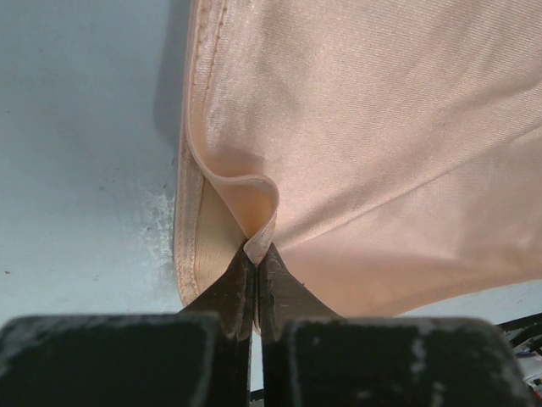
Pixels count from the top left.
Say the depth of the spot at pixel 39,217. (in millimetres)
108mm

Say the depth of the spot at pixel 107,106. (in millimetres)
89mm

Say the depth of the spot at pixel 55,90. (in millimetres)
83mm

